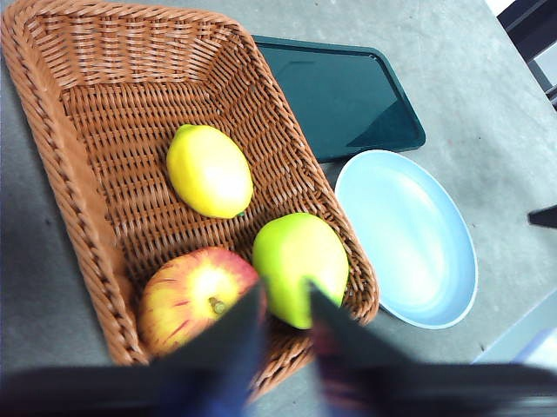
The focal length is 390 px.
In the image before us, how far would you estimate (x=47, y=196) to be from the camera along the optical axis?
0.910 feet

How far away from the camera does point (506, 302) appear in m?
0.494

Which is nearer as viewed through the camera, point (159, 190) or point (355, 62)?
point (159, 190)

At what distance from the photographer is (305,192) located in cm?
33.7

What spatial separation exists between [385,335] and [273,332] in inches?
12.11

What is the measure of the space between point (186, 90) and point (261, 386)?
0.330m

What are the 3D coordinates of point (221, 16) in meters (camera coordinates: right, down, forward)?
(-0.057, -0.173, 0.355)

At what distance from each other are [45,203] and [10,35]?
0.362ft

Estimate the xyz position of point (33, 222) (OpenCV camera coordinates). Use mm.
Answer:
(-169, 9, 267)

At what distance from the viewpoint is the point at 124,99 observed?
330 millimetres

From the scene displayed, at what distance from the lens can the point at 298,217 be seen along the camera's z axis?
291 millimetres

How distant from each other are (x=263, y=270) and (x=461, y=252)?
0.293 meters

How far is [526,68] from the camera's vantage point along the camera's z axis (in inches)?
34.60

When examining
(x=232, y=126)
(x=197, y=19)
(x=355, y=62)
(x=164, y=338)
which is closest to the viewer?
(x=164, y=338)

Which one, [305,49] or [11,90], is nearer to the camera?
[11,90]

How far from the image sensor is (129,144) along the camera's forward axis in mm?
315

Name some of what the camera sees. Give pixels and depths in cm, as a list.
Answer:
- basket (105,140): 30.6 cm
- lemon (210,170): 28.2 cm

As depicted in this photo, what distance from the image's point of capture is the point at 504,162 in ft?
2.109
